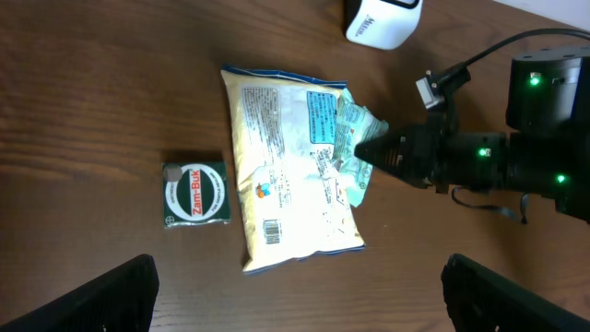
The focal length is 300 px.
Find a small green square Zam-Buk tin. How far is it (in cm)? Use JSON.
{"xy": [195, 181], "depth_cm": 29.4}
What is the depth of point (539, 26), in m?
0.587
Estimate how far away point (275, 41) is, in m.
0.379
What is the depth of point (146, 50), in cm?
32.3
